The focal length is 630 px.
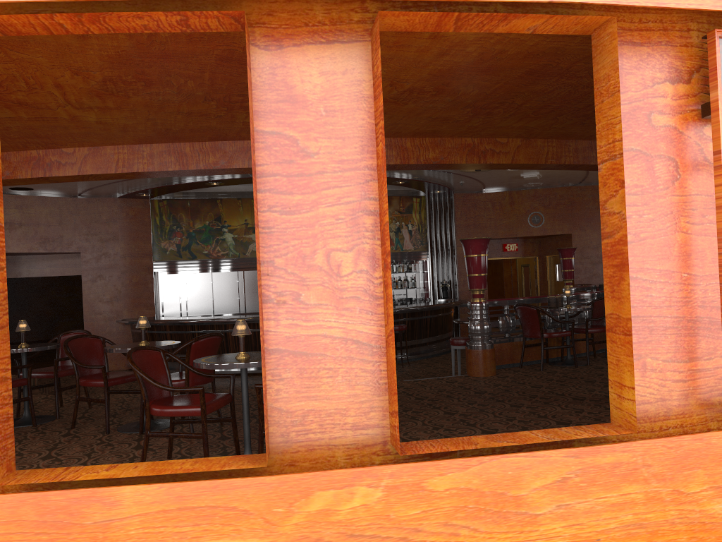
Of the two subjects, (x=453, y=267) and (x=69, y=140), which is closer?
(x=69, y=140)

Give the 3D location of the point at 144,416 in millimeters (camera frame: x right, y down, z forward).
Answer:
(-1899, 1199, 5475)

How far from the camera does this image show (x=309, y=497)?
192 centimetres

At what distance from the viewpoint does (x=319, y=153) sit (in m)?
2.15

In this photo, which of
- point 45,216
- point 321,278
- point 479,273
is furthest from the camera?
point 45,216

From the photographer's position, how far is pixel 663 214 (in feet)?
7.78

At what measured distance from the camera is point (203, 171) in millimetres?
4617

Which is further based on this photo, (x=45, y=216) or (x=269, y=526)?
(x=45, y=216)

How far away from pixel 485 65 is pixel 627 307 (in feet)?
5.22

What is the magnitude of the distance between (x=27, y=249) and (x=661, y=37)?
12295mm

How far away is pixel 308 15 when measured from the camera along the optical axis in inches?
84.8

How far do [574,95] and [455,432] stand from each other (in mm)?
2540

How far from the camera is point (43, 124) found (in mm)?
3880

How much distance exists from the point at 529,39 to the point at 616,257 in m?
1.21

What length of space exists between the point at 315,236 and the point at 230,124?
2244mm

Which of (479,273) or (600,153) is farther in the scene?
(479,273)

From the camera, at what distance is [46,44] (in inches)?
104

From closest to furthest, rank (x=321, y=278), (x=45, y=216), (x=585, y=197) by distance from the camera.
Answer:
(x=321, y=278)
(x=45, y=216)
(x=585, y=197)

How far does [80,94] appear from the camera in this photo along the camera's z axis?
334 cm

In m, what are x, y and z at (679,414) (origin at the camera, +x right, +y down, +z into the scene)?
(1.21, 0.51, 2.38)

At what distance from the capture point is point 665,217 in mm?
2373

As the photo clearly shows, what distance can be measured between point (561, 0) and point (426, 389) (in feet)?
16.5

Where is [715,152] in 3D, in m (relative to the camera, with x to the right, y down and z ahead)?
(1.31, -0.47, 2.32)
